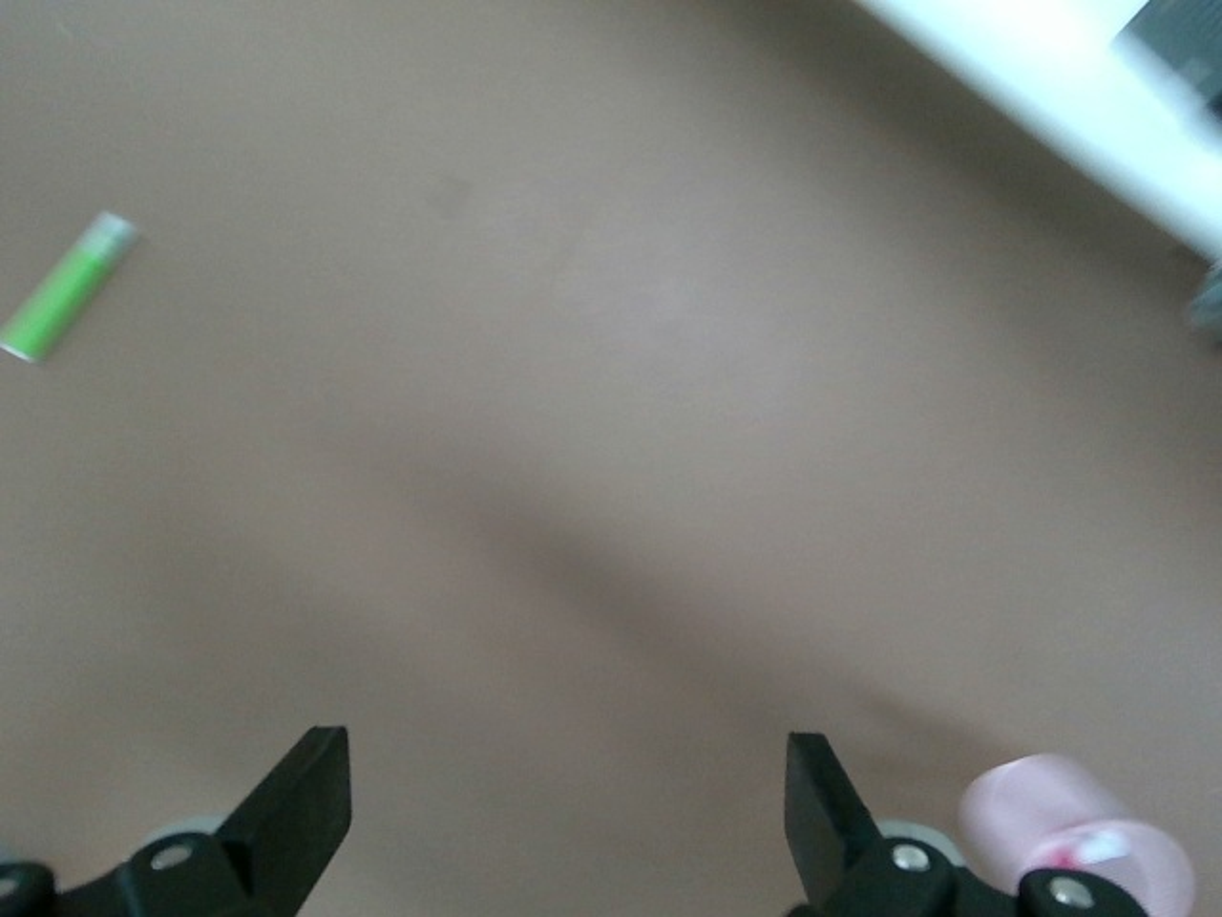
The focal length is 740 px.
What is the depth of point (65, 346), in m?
0.560
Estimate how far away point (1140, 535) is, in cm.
54.0
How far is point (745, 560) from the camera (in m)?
0.554
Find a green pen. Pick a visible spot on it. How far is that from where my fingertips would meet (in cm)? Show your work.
Where the fingertips would meet: at (570, 746), depth ≈ 16.4 cm
Green pen: at (65, 289), depth ≈ 55.4 cm
Ahead = object depth - fingertip depth = 55.4 - 16.4 = 39.0 cm
Right of the fingertips ≈ -40.6 cm
Down from the fingertips ≈ -19.6 cm
Straight-line distance = √(ahead² + right² + down²) = √(39.0² + (-40.6)² + (-19.6)²) = 59.6 cm
